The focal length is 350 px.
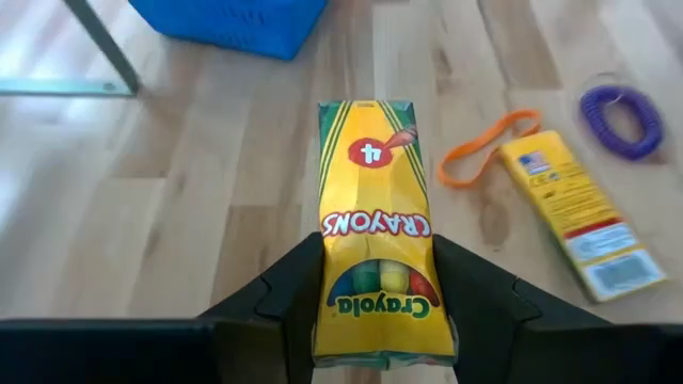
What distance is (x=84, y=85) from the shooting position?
0.876ft

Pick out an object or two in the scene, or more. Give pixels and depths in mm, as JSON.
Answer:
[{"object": "crayon packet", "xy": [378, 218], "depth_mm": 99}]

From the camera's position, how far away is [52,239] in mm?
204

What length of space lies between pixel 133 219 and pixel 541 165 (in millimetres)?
242

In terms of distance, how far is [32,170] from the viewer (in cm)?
22.9

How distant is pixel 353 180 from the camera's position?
0.107m

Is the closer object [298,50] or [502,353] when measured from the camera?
[502,353]

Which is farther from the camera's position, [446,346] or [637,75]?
[637,75]

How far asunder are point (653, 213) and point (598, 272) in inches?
2.47

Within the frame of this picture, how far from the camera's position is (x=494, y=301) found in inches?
2.58

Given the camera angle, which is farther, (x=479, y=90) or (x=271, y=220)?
(x=479, y=90)

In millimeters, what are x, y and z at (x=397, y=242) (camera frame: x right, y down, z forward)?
(15, 13, 94)

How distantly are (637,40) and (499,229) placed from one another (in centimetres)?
20.5

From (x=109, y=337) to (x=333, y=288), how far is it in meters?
0.059

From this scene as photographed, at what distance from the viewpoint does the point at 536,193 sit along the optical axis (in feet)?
0.618

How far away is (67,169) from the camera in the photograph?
0.229 m

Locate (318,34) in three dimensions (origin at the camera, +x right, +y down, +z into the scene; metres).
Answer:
(-0.021, -0.132, 0.282)

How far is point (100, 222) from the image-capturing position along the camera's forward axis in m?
0.208
